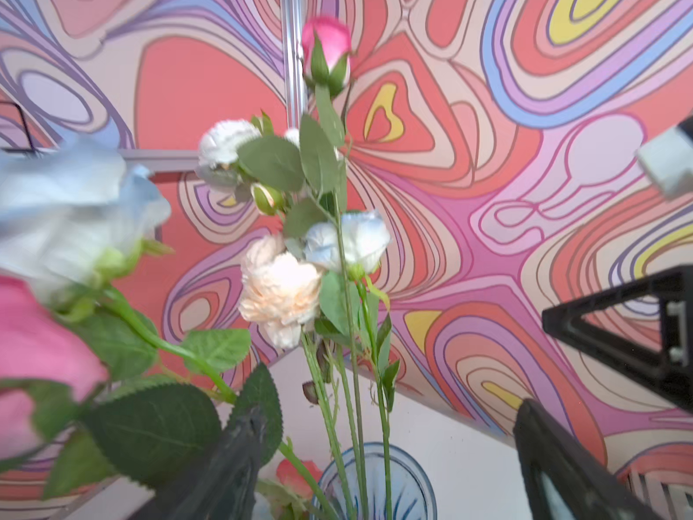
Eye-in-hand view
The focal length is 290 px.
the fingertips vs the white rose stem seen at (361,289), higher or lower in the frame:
Lower.
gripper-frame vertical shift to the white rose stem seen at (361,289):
Down: 0.05 meters.
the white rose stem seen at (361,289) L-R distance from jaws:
Left: 0.02 meters.
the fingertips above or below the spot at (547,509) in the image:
Above.
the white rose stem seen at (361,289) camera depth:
0.25 meters.
